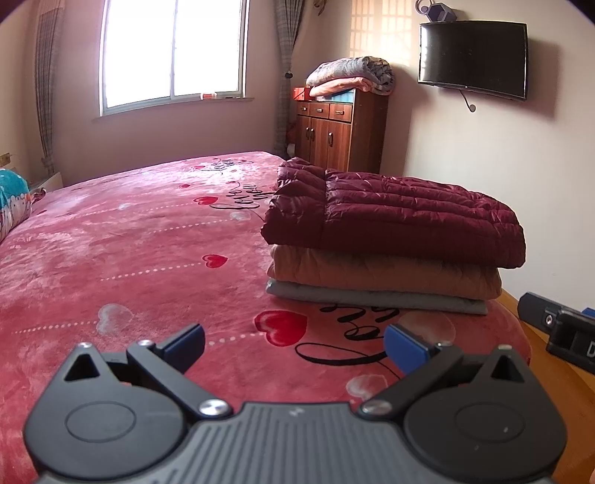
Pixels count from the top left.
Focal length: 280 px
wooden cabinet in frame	Y
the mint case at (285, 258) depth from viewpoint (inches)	mint case not visible
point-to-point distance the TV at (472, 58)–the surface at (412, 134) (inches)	28.1
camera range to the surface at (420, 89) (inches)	53.8
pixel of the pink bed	(130, 253)
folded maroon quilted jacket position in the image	(402, 216)
